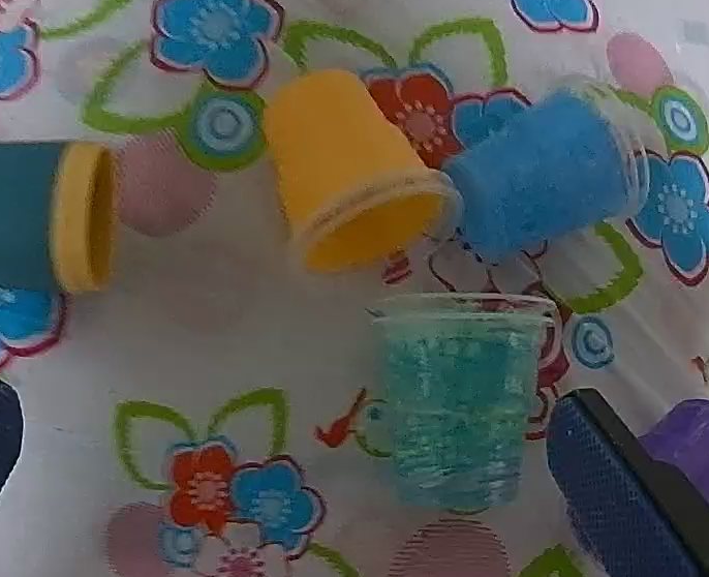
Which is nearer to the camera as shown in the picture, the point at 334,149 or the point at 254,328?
the point at 334,149

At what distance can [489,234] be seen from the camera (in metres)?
0.279

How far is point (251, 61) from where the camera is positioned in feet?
1.070

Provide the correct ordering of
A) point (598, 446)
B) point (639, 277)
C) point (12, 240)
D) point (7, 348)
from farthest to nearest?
point (639, 277)
point (7, 348)
point (12, 240)
point (598, 446)

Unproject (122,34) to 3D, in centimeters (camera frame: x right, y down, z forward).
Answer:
(-12.9, -14.1, 31.9)

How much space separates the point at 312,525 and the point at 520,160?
0.183 m

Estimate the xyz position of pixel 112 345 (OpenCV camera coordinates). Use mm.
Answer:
(-109, 28, 274)

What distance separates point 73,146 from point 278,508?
0.587ft

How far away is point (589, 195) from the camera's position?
273mm

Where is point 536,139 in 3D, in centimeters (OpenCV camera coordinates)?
(8.3, -6.5, 27.2)

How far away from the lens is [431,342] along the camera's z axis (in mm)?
236

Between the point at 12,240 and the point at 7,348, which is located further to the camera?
the point at 7,348

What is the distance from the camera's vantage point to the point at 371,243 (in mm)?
300

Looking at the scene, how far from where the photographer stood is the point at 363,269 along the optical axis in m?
0.303

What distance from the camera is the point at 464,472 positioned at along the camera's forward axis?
0.761 feet

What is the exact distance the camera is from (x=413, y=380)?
9.47 inches

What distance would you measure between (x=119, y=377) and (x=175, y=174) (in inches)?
4.08

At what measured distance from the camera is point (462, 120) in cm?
33.6

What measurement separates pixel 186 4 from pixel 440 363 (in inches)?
9.82

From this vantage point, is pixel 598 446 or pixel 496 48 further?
pixel 496 48

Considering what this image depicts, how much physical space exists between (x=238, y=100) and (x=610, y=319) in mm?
227

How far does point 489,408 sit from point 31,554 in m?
0.206

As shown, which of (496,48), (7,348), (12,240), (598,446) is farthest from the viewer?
(496,48)
